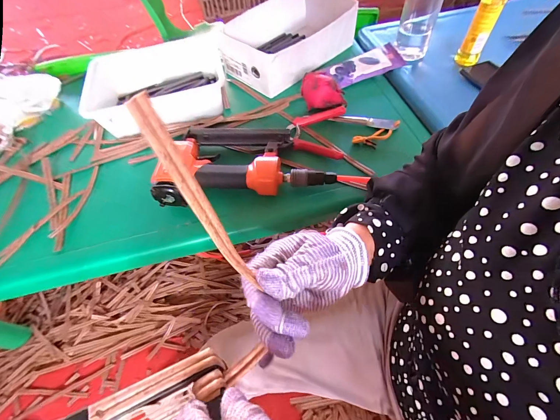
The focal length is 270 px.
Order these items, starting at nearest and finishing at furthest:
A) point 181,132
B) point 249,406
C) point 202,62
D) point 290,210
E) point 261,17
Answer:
point 249,406 < point 290,210 < point 181,132 < point 202,62 < point 261,17

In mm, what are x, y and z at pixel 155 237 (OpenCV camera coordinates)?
(-195, 42, 428)

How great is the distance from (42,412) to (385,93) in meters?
1.124

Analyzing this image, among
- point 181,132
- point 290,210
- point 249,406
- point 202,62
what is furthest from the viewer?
point 202,62

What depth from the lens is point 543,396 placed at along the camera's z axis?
150mm

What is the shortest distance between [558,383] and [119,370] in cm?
90.2

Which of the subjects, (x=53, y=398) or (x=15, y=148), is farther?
(x=53, y=398)

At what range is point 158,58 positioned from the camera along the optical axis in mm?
609

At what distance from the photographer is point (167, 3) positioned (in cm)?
201.2

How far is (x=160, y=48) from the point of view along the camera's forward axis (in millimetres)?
601

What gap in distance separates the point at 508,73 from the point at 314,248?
0.215 metres

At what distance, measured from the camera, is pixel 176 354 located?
2.467 feet

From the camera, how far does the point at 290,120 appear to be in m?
0.544

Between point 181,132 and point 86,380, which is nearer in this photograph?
point 181,132

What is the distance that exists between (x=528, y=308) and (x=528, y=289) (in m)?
0.011

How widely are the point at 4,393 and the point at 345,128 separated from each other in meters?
1.088

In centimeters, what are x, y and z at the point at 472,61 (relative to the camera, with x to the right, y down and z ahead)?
(39.2, -30.3, 55.8)

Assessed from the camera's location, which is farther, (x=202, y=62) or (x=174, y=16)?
(x=174, y=16)

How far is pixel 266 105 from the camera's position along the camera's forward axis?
0.569m

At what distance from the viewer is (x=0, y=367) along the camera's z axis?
748 mm

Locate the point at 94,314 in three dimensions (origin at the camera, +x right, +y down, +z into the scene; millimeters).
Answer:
(-536, 303, 791)

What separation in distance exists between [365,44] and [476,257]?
619 millimetres

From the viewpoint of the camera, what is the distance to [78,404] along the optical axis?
0.702 meters
